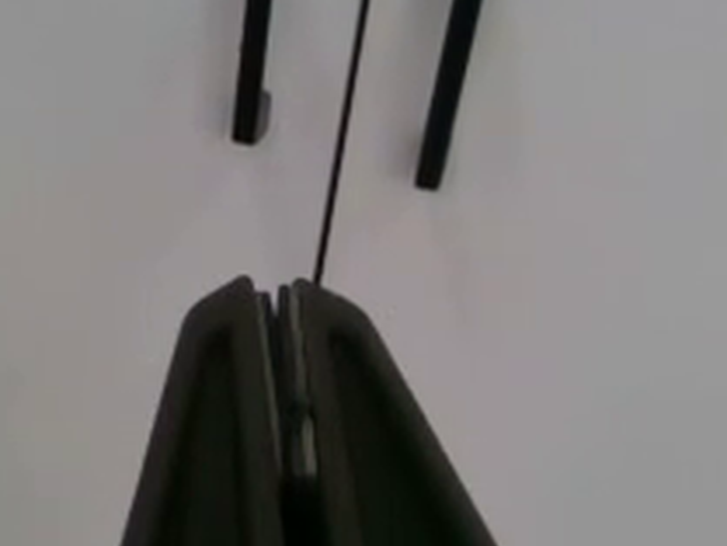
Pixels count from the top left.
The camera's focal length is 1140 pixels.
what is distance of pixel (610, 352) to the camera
22.3 inches
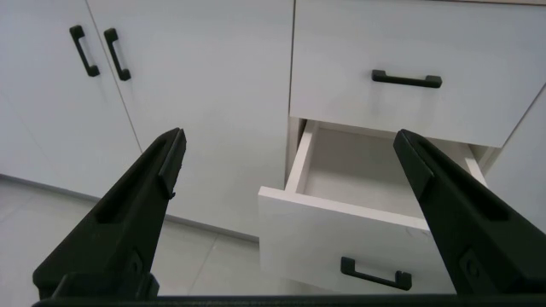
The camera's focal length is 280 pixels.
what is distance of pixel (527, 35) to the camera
14.8 inches
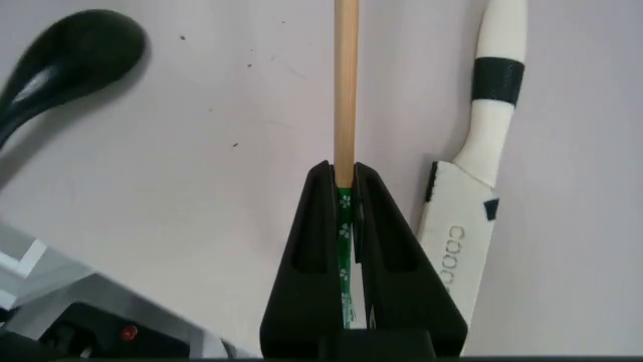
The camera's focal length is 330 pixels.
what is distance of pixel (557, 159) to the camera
7.4 inches
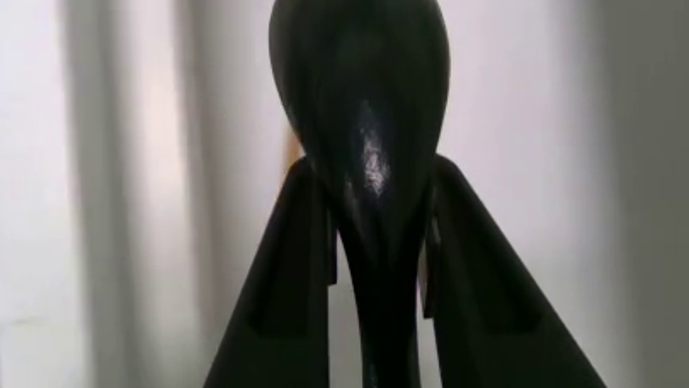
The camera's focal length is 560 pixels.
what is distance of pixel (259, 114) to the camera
10.1 inches
